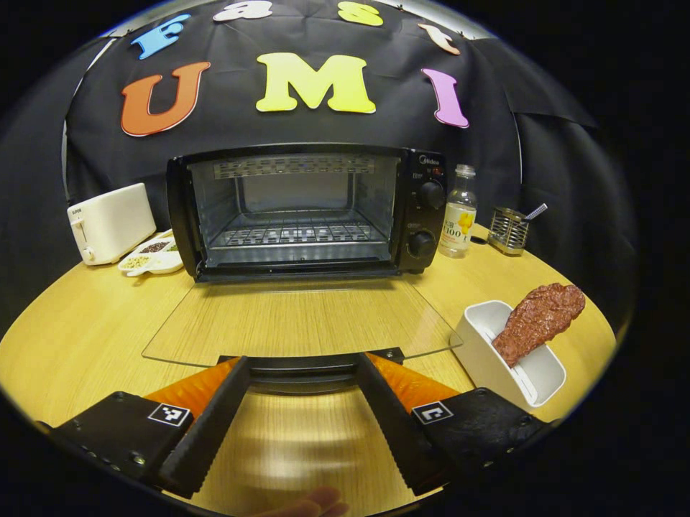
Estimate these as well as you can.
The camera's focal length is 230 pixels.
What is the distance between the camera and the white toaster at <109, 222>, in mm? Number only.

261

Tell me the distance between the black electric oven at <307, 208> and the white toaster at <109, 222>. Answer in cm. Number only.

42.7

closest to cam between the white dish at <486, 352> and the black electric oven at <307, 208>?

white dish

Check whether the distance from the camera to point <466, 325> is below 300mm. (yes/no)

yes

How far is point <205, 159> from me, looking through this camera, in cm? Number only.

19.0

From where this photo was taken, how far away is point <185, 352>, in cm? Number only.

16.2

